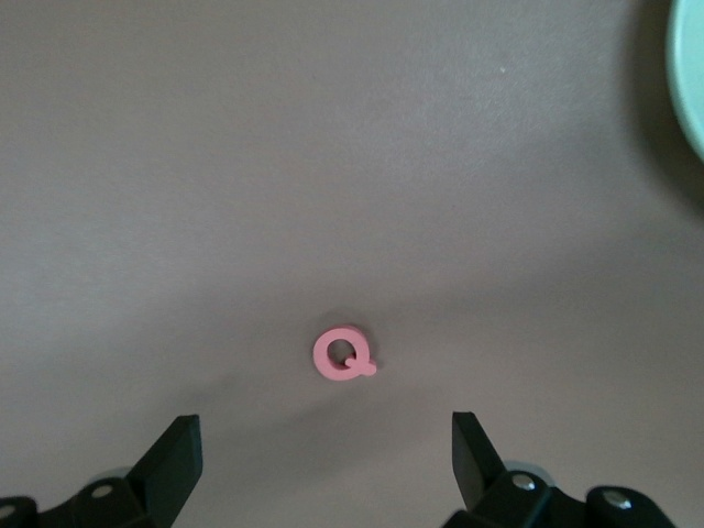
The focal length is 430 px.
tcp to the blue plate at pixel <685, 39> along the approach axis, how far
Report lengths in centimetres.
7.4 cm.
I'm trying to aim at the blue plate — tell me the sideways and up/down shift. Report lengths in centimetres.
Right by 18.3 cm, up by 17.0 cm.
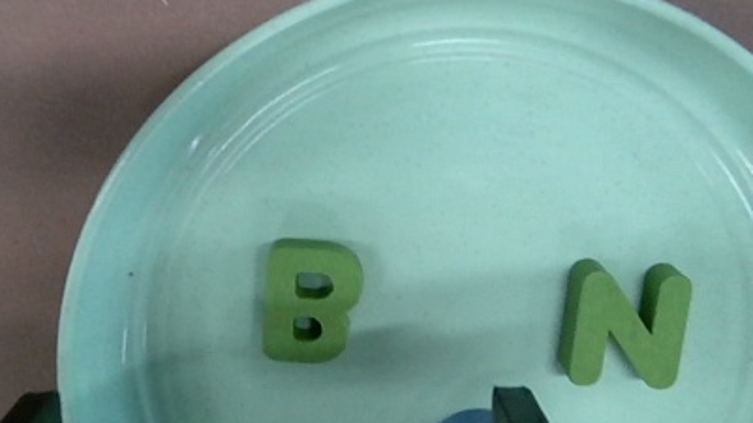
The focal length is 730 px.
tcp to the plate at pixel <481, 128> along the approach axis, how far
Report lengths in centimetres.
2.6 cm.
I'm trying to aim at the plate — tell me the sideways and up/down shift. Report lengths in centimetres.
Right by 5.1 cm, up by 5.9 cm.
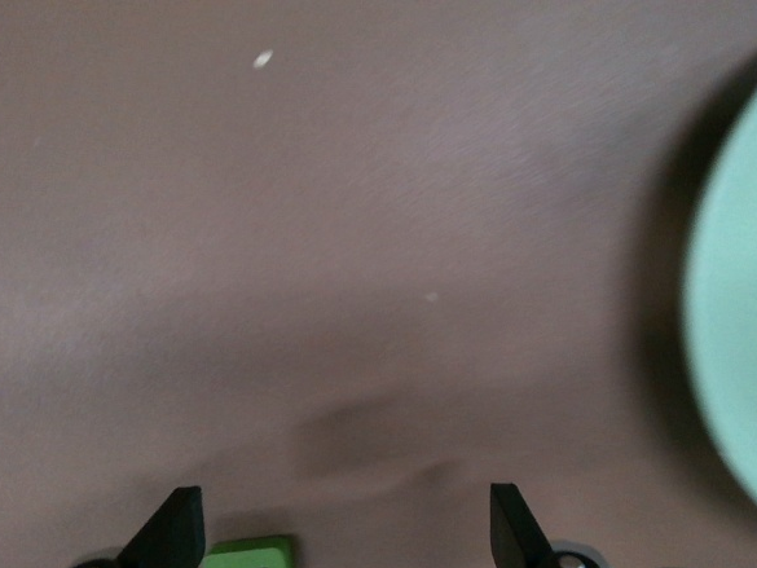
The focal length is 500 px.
tcp to the pale green plate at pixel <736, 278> along the approach axis, how far
Report lengths in centimetres.
0.8 cm.
I'm trying to aim at the pale green plate — tell me the sideways and up/down shift. Report lengths in centimetres.
Right by 13.0 cm, up by 7.0 cm.
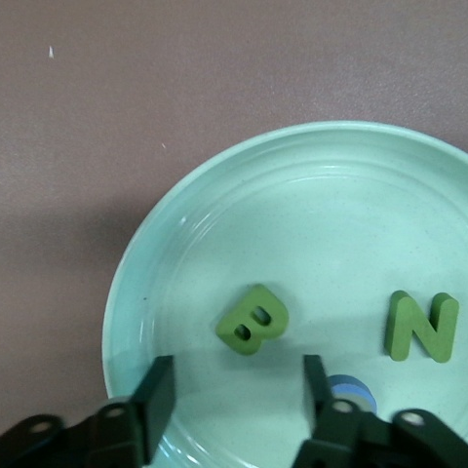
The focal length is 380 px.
tcp to the green letter at pixel <434, 331> along the approach axis, how far
Report lengths in centimetres.
1.1 cm.
I'm trying to aim at the green letter at pixel <434, 331> — tell me the sideways and up/down shift. Report lengths in centimetres.
Right by 9.1 cm, up by 1.4 cm.
